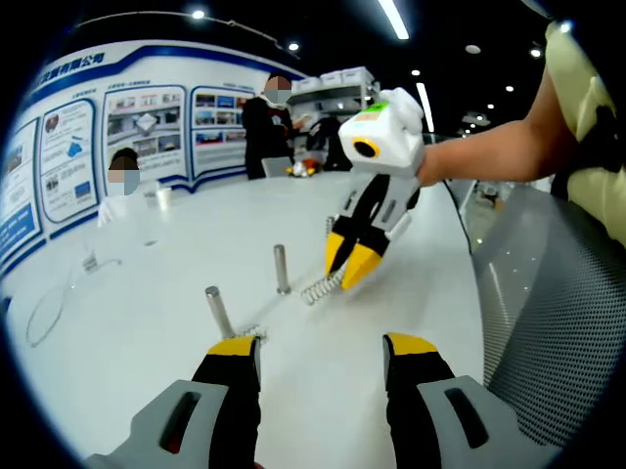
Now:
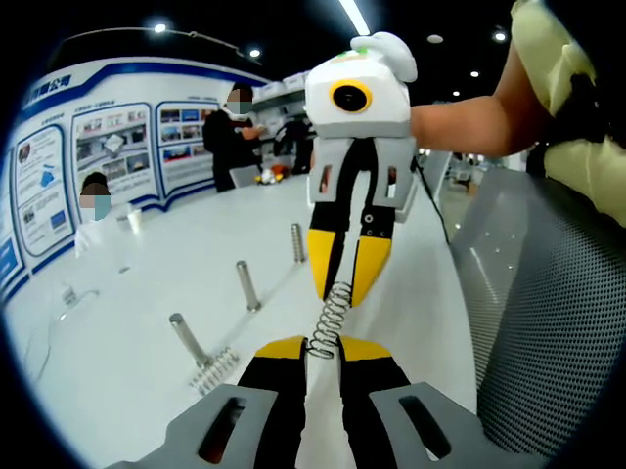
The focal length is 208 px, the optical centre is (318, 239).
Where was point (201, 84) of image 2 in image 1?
[238, 72]
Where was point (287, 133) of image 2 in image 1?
[320, 129]
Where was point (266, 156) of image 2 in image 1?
[298, 150]
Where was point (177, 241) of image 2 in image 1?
[207, 222]
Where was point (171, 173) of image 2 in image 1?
[202, 156]
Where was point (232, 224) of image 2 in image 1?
[263, 211]
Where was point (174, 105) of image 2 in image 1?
[210, 90]
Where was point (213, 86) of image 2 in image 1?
[249, 75]
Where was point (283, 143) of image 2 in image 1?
[316, 138]
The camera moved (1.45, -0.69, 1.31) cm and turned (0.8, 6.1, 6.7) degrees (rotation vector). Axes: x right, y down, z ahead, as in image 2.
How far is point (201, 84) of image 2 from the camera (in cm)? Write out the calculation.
Same point in image 1: (238, 72)
Lens distortion: too large to triangulate
Estimated depth ~ 174.5 cm
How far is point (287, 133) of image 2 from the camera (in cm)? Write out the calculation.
Same point in image 1: (320, 129)
Lens distortion: too large to triangulate
Estimated depth ~ 212.7 cm
